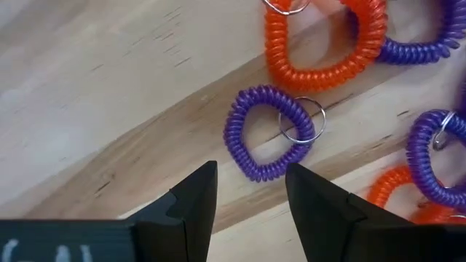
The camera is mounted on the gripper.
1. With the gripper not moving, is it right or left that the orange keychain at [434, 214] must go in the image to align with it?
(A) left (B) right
(A)
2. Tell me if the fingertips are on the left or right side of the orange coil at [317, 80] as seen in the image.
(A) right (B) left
(B)
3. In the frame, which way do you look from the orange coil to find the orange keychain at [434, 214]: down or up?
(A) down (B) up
(A)
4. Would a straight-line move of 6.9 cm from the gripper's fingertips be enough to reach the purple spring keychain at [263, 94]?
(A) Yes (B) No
(A)
